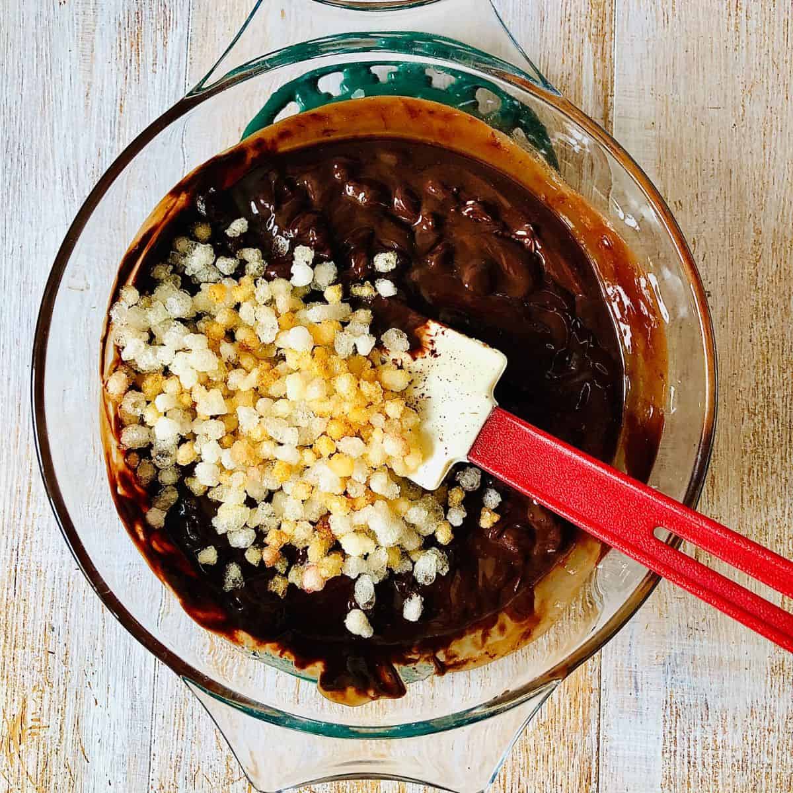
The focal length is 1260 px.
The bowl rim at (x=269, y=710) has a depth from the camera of 425 mm.
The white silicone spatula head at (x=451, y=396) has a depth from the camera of 416 mm.
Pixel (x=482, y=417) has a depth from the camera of 411 mm.
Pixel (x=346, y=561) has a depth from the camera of 428 mm.
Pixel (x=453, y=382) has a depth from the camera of 416 mm.
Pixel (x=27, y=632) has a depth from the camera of 464 mm.
